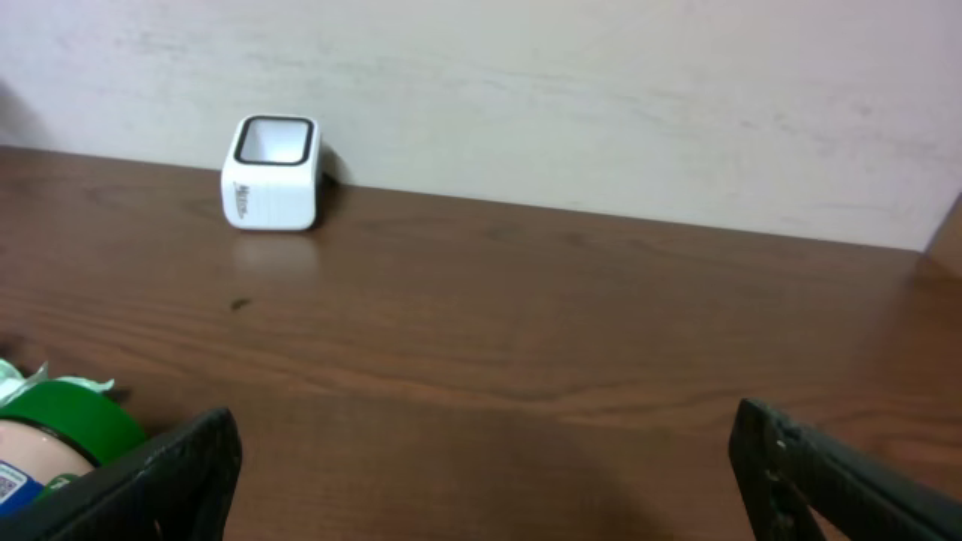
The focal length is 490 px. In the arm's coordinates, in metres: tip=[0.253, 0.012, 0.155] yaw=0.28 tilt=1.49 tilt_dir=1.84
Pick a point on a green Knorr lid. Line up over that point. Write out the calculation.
Green Knorr lid: at (57, 406)
Going straight down, the gripper lands: below the picture
Offset right in the picture ≈ -0.178 m
Offset up in the picture ≈ 0.090 m
Picture right, in the arm's axes = (cos(yaw), sin(yaw)) = (cos(0.28), sin(0.28)) = (0.961, 0.276)
Picture up, in the arm's axes = (-sin(yaw), cos(yaw)) = (-0.276, 0.961)
Move = offset right × picture right + offset up × picture up = -0.178 × (0.961, 0.276) + 0.090 × (-0.276, 0.961) = (-0.196, 0.037) m
Goal = tip + move = (0.253, 0.012) + (-0.196, 0.037) = (0.057, 0.049) m
Distance to move = √((-0.196)² + 0.037²) = 0.199 m
Lined up already (within 0.02 m)? 0.199 ≥ 0.02, so no
